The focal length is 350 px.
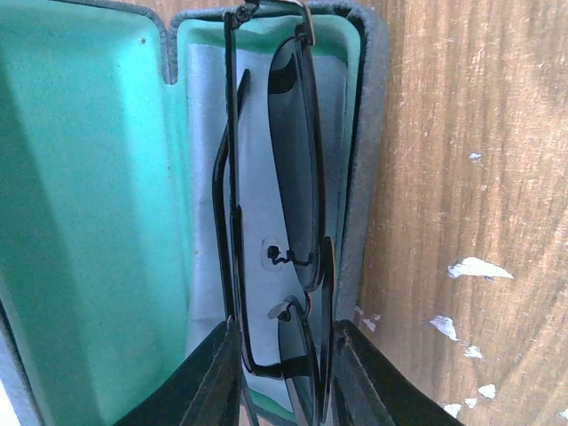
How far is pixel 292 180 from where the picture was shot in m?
0.10

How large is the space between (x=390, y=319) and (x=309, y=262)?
4.4cm

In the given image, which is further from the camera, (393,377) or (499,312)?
(499,312)

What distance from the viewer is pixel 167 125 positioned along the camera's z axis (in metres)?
0.12

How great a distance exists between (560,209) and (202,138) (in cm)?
10.3

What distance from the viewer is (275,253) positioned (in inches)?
4.63

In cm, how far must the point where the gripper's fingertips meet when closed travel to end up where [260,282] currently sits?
3.1

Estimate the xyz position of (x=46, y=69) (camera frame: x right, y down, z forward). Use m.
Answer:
(-0.057, -0.036, 0.084)

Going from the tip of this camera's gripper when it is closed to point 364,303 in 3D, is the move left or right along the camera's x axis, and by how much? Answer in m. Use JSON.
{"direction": "right", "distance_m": 0.029}

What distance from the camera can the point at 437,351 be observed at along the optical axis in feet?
0.38

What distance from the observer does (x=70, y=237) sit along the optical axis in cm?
9.8

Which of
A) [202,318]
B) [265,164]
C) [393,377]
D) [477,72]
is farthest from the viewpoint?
[202,318]

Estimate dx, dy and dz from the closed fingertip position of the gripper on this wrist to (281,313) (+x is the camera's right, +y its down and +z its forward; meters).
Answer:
(-0.001, -0.001, 0.023)

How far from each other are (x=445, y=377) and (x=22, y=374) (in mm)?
128

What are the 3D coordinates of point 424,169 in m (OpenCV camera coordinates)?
(0.040, -0.013, 0.098)

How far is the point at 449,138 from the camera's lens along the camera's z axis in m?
0.09

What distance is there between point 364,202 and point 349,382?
4.9 centimetres

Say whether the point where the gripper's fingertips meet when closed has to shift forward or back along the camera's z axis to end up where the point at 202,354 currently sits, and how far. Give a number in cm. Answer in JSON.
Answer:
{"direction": "back", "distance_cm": 2.3}

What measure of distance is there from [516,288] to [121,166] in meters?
0.12

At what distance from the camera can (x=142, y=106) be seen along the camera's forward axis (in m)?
0.11

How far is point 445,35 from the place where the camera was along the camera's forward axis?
0.08 m

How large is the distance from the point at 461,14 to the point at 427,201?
0.05 m

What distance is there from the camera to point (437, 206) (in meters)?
0.10

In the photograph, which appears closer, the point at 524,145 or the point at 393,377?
the point at 393,377

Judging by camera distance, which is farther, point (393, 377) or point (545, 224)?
point (545, 224)

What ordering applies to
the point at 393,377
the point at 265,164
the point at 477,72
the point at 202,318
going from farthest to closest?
the point at 202,318, the point at 265,164, the point at 477,72, the point at 393,377

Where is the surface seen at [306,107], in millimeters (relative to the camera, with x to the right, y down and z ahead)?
(6, -27, 85)
